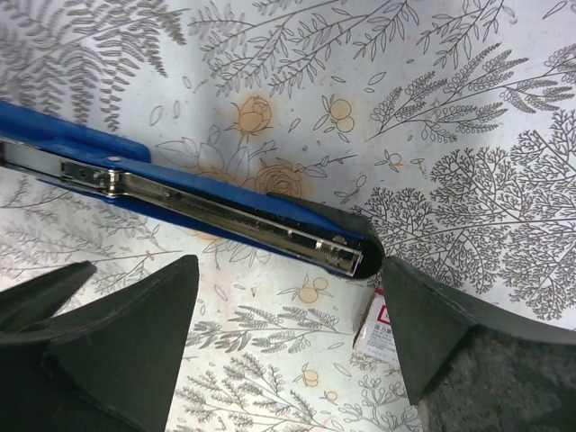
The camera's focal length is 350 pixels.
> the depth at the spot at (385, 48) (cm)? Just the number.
16.1
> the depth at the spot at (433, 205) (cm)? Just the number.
18.0
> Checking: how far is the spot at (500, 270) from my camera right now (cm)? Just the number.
18.4
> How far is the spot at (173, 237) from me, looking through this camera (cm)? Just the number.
21.5
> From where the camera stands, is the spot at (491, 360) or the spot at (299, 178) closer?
spot at (491, 360)
